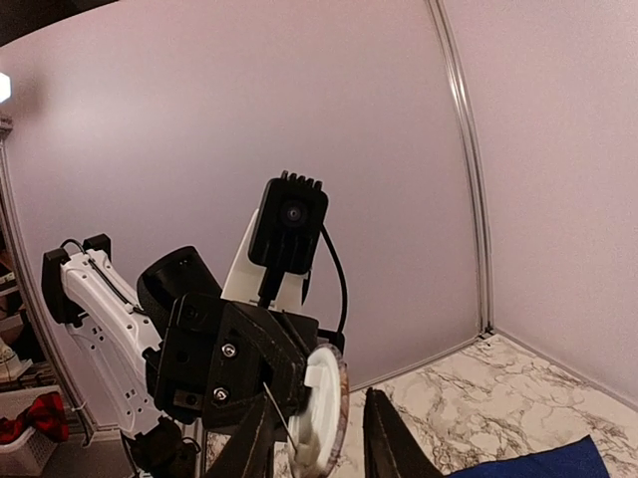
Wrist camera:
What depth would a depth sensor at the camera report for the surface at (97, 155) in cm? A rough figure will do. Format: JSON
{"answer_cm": 57}
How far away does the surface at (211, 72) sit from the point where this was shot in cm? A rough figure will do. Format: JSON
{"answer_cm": 60}
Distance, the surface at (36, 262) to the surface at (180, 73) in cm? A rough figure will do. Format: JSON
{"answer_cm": 49}
